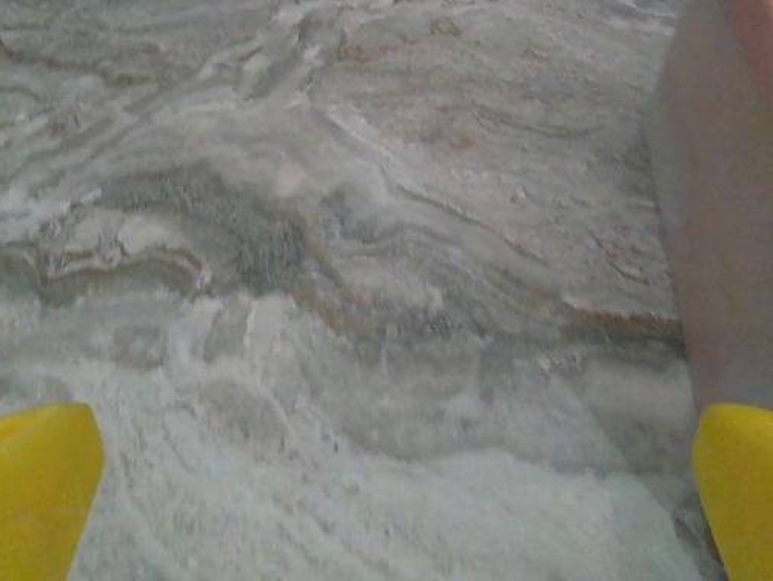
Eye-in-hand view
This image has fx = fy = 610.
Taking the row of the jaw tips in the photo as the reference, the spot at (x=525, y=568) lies below it.
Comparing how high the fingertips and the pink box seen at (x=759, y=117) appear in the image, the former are lower.
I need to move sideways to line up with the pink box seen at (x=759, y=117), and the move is 8.3 cm to the right.
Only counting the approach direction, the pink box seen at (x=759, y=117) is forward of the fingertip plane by 6.4 cm.
